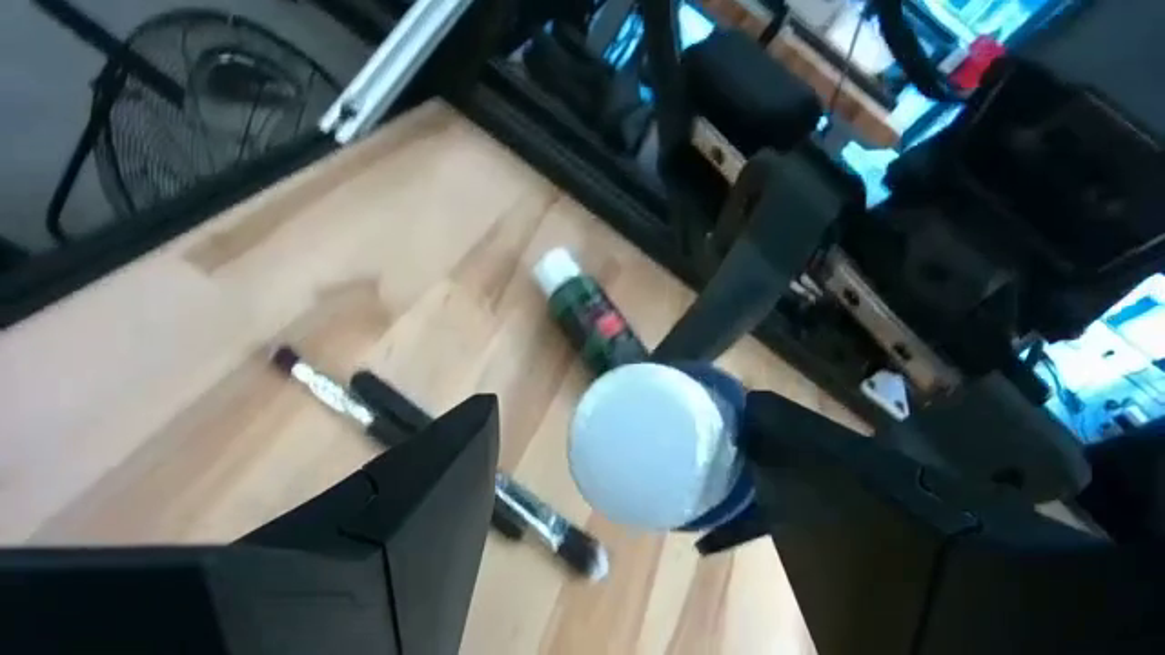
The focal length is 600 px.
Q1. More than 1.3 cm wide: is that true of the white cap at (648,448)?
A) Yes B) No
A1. A) Yes

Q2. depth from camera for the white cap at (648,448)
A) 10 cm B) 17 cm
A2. A) 10 cm

